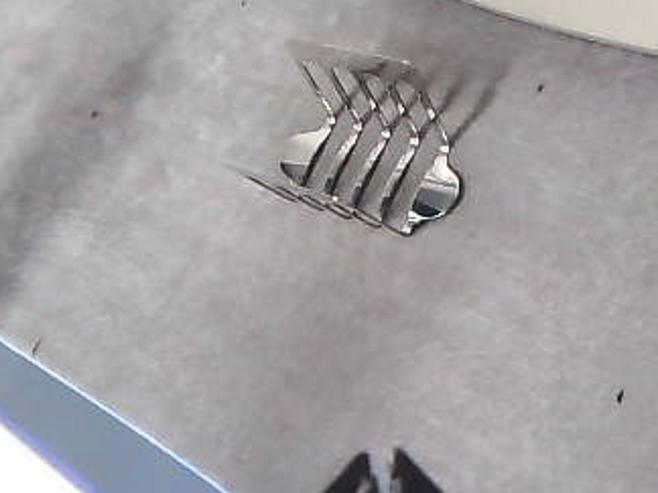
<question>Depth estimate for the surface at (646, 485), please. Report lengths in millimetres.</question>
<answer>367 mm</answer>
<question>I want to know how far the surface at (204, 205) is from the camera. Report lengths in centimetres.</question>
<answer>54.7 cm</answer>
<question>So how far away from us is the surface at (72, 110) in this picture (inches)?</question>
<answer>25.1 in</answer>
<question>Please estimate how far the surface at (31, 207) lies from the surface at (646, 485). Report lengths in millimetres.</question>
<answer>431 mm</answer>
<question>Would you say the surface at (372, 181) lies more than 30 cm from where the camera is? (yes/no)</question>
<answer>yes</answer>
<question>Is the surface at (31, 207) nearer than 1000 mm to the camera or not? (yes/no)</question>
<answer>yes</answer>
